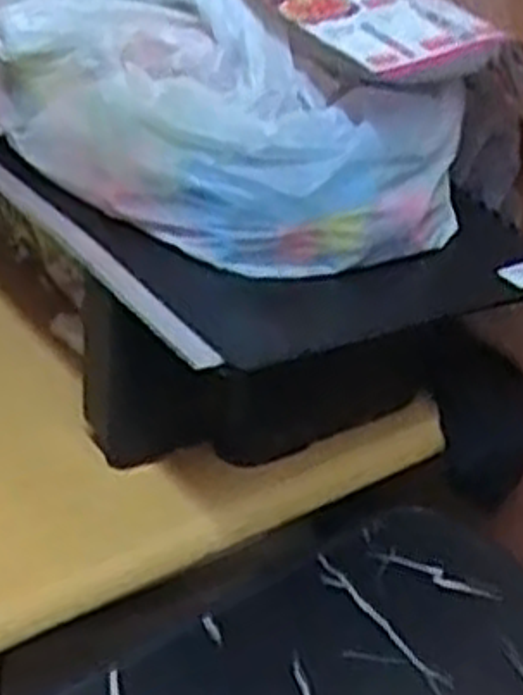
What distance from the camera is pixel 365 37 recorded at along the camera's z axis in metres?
0.59

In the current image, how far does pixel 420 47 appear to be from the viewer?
580 millimetres

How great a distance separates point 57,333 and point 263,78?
0.21 meters

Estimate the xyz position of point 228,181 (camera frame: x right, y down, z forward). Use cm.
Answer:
(-1.5, -7.7, 55.6)

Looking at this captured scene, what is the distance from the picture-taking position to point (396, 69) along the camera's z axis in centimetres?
56.7

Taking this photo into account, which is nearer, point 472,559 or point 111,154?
point 111,154

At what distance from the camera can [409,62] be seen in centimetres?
57.2

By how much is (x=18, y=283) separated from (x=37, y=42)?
213mm

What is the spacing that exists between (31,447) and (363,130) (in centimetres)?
24.0

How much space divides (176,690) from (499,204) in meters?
0.36

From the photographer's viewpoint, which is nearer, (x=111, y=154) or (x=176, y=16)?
(x=111, y=154)

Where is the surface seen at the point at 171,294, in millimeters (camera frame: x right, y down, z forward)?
(-44, -25, 566)

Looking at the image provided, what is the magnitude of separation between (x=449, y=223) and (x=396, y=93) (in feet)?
0.24

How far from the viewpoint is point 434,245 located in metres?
0.62

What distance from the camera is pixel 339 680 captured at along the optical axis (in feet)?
1.82

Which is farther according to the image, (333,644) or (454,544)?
(454,544)

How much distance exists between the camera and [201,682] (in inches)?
21.34

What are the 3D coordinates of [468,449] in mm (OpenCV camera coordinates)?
(125, 62, 694)

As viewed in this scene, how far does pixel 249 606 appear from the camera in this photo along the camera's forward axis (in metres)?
0.59

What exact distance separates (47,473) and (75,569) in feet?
0.24

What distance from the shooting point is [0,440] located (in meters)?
0.62
